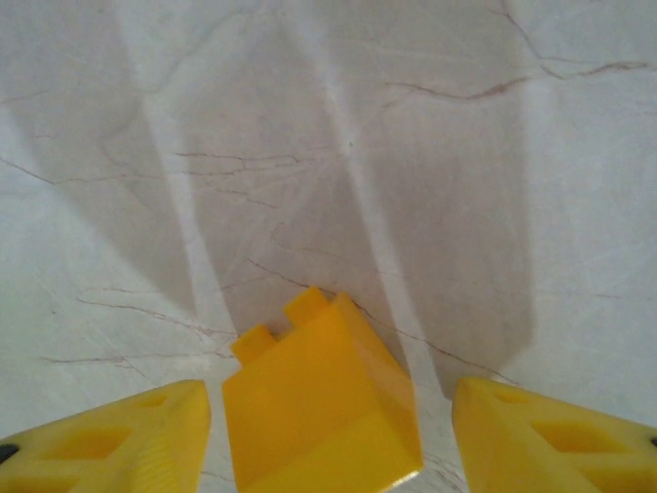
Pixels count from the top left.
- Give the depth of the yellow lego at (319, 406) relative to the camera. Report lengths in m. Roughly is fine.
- The camera is 0.07 meters from the yellow lego at (319, 406).
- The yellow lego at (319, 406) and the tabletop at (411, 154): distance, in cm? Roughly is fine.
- Somewhere around 6 centimeters.
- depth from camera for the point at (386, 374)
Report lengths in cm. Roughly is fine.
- The depth is 8 centimeters.
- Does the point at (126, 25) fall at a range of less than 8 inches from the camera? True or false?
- True
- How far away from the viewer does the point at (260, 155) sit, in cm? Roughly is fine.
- Close to 10 centimeters.
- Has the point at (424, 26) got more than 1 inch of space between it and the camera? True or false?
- True
